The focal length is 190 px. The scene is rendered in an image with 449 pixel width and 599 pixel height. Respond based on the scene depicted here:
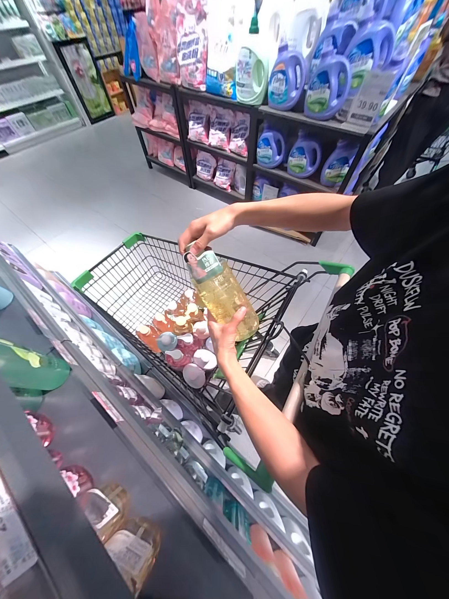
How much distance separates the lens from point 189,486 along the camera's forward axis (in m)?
0.42

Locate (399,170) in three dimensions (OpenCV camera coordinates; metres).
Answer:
(1.525, -1.120, 1.661)

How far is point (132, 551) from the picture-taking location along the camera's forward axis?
0.30m

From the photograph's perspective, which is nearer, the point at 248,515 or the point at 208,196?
the point at 248,515

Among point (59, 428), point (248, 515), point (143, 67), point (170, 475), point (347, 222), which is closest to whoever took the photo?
point (347, 222)

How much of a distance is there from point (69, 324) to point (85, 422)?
51.1 centimetres

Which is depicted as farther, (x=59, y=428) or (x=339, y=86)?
(x=339, y=86)

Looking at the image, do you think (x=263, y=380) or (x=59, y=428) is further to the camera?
(x=263, y=380)

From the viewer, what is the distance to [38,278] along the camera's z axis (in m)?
1.08

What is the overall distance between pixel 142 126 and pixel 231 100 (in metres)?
1.20

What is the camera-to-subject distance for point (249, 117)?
146.5 cm

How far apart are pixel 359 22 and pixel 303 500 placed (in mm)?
1799

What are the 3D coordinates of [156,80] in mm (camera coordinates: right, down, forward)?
(-586, -1875, 1637)

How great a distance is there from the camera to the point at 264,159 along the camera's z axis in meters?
1.54

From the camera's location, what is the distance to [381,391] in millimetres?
209

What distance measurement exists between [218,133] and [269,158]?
1.809 feet

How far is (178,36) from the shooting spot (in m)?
1.35

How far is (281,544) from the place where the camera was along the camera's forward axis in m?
0.59

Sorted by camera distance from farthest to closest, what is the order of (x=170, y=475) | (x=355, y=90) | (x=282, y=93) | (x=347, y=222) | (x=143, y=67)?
(x=143, y=67) → (x=282, y=93) → (x=355, y=90) → (x=170, y=475) → (x=347, y=222)

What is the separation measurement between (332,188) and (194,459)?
1.80 meters

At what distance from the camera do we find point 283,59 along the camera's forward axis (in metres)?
1.09

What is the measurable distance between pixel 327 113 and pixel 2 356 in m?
1.79

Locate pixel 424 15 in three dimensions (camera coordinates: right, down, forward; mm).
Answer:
(1182, -1678, 1129)
